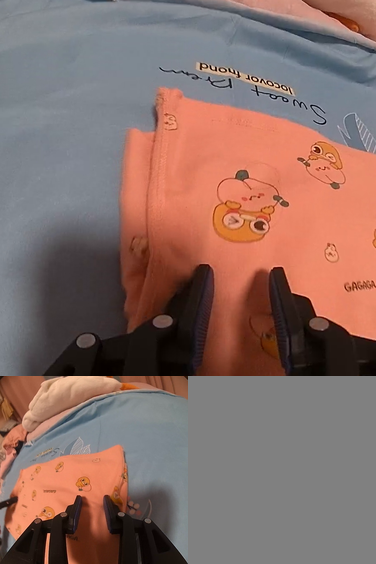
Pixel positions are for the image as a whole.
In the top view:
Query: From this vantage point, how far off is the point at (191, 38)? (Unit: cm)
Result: Estimated at 24.5cm.
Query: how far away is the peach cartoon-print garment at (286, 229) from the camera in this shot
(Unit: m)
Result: That's 0.140m.
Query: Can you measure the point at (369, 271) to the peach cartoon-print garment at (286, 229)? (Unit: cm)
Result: About 7.4cm apart.
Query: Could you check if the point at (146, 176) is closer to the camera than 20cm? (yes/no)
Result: yes
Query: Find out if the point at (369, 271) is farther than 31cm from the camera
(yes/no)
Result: no
